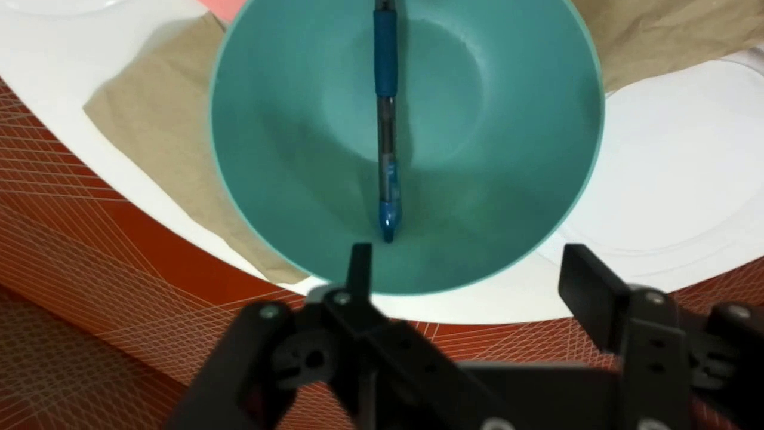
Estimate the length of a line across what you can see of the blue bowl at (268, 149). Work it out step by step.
Actual size ≈ 16.6 cm
Edges: (213, 147), (599, 147)
Size in the image = 599 - 213 = 386 px
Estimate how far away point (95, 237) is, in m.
0.605
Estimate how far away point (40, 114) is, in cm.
25.4
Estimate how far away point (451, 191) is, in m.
0.263
